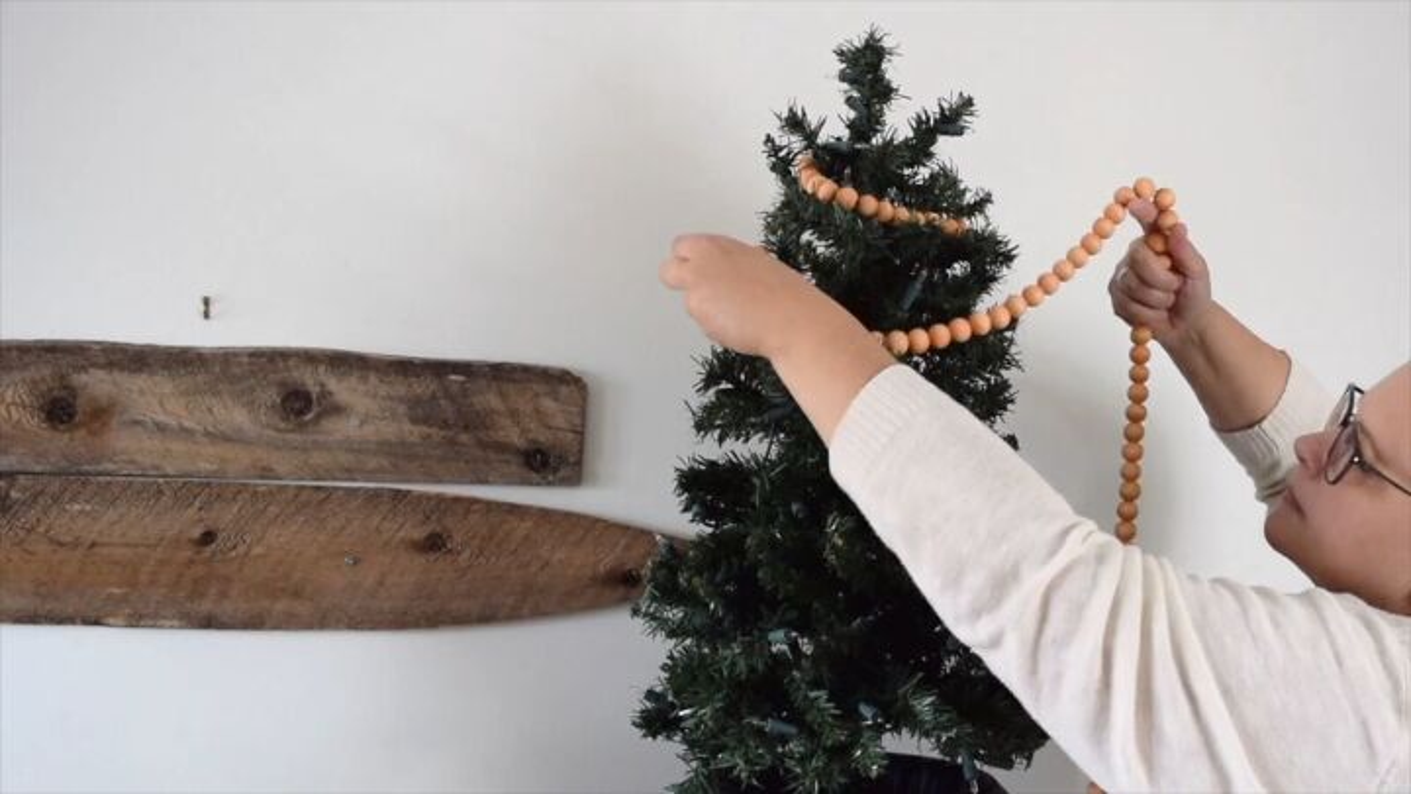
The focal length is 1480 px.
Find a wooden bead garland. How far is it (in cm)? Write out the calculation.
Location: (1025, 298)
Opposite edges: (806, 153), (1147, 389)
Apparent size = √((1147 - 806)² + (389 - 153)²) = 415 px
Actual size ≈ 33.0 cm
Depth = focal length · actual size / apparent size = 1480 · 33.0 / 415 = 117.7 cm
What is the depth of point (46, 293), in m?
1.434
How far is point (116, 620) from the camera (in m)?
1.430
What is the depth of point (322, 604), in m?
1.457
